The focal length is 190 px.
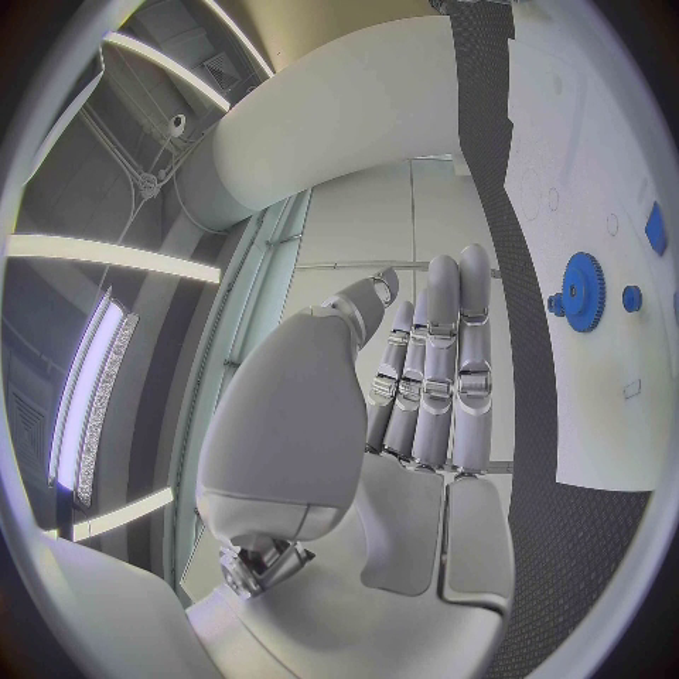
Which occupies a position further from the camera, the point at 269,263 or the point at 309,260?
the point at 269,263

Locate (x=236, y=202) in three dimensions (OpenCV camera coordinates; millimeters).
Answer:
(-959, -1018, 1418)

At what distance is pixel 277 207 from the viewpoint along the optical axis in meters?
2.288

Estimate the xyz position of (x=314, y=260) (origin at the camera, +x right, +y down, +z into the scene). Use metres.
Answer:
(-0.213, -0.503, 1.412)

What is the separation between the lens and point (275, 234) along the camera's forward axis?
223.9 centimetres

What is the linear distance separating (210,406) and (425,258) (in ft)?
7.235

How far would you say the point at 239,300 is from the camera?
1.939 meters

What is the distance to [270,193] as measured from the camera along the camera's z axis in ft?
4.471

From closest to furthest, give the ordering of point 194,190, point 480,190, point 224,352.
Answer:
1. point 480,190
2. point 194,190
3. point 224,352

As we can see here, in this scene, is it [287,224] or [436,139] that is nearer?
[436,139]

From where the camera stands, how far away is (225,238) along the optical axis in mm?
1854

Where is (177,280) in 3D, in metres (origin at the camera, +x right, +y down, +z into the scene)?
(-1.638, -0.493, 1.455)

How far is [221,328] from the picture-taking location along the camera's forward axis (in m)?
1.746

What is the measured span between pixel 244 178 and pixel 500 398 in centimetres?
218.4

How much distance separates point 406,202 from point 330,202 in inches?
26.16

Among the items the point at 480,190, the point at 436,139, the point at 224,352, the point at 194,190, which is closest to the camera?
the point at 480,190

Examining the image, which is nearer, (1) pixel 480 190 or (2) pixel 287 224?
(1) pixel 480 190

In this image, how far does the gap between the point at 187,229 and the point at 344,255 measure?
158.4cm

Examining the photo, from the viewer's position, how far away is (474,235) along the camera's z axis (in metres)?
1.137

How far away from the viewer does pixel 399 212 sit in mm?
1334

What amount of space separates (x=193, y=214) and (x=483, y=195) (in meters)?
2.244

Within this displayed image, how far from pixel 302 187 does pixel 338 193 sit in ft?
1.256

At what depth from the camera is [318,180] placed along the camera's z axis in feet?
4.153
